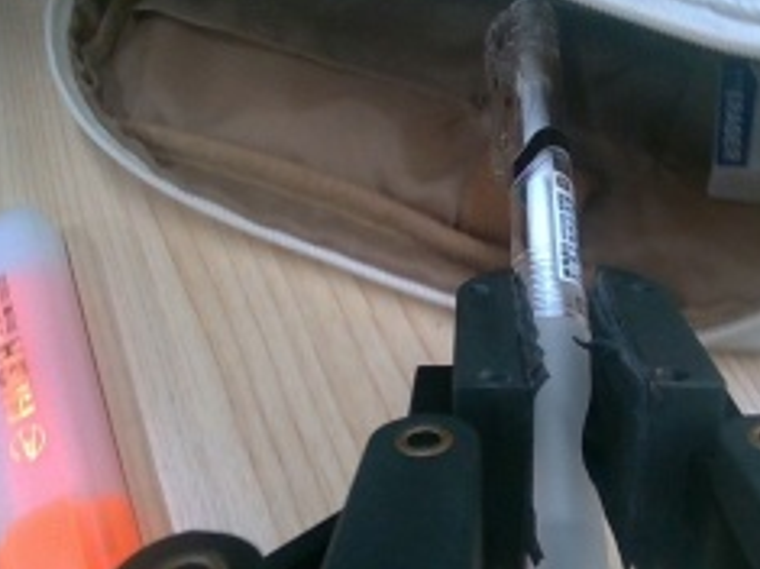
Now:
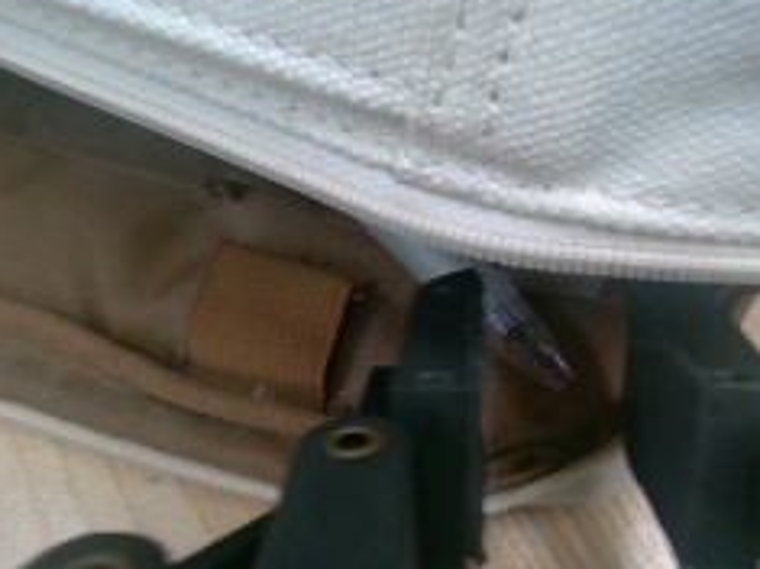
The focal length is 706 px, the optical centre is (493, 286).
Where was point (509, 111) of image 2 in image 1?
out of view
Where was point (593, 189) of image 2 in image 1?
out of view
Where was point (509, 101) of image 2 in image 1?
out of view
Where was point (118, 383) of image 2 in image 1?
[407, 236]
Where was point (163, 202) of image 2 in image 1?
[440, 110]
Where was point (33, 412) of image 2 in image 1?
[340, 256]
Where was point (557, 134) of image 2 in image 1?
out of view
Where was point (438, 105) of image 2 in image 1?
out of view
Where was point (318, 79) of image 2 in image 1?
out of view
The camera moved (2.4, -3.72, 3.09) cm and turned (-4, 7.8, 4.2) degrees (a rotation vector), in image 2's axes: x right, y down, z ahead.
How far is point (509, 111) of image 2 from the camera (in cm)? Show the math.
Same point in image 1: out of view, so can't triangulate
Depth: about 6.1 cm
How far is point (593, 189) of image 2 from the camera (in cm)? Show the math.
Same point in image 1: out of view, so can't triangulate
Depth: about 6.4 cm
